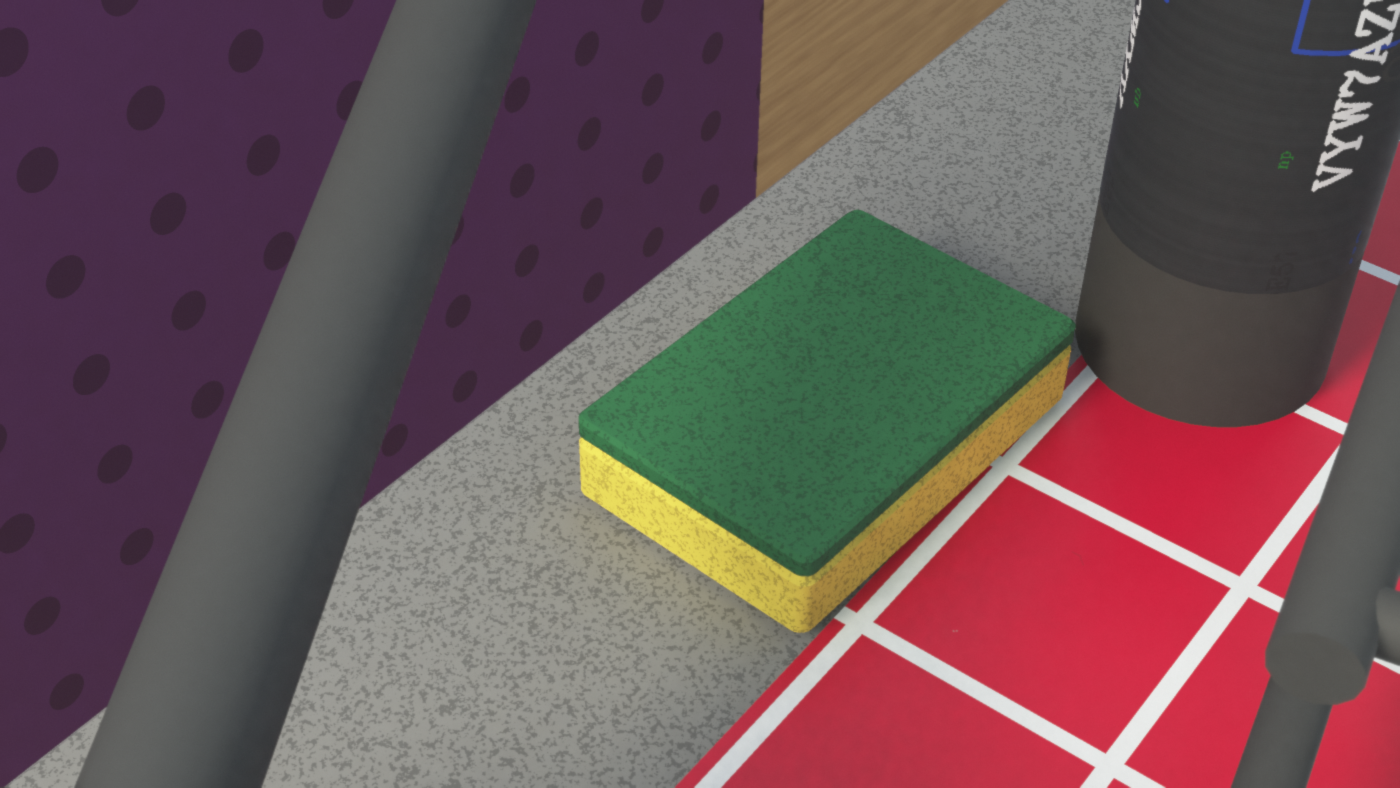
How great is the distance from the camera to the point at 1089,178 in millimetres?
526

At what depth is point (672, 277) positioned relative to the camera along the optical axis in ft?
1.62

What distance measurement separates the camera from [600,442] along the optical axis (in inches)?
16.52

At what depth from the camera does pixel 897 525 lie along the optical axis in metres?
0.42

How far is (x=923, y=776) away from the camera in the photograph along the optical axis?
38.4cm

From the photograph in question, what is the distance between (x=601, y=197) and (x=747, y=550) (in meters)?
0.60

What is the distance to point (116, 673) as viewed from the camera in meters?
0.84

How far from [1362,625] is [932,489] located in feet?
0.69

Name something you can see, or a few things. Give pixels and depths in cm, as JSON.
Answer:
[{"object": "sponge", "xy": [824, 415], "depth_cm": 42.3}]

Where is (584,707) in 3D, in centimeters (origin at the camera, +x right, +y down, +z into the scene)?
(-2.3, 6.2, 39.6)

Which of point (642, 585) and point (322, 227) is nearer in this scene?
point (322, 227)

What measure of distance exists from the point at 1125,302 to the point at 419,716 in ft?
0.60

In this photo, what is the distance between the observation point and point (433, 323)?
91.9cm

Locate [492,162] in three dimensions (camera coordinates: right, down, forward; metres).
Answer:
(-0.094, -0.105, 0.900)

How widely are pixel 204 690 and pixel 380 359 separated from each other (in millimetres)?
58

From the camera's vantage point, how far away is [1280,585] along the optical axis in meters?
0.42

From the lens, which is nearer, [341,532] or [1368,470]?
[1368,470]
